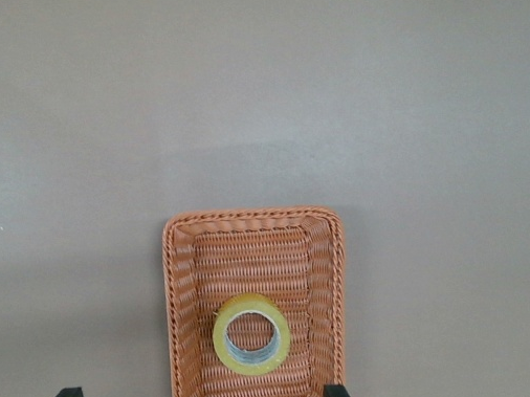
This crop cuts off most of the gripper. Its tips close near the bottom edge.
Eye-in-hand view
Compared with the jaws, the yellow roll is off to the right.
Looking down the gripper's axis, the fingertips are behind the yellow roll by 39.5 centimetres.
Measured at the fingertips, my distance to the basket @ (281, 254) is 44.0 centimetres.
